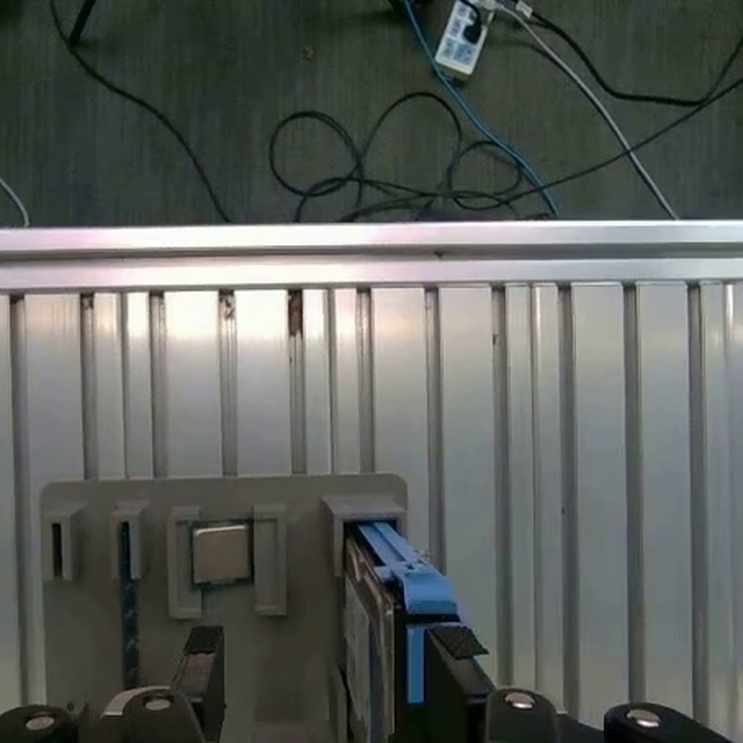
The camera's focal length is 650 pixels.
> If the processor chip at x=221, y=558 were knocked directly away from the disk, would it slide toward the left or right edge of the picture?
left
> If I poke the left side of the processor chip at x=221, y=558, as seen in the image, does it move closer to the disk?
yes
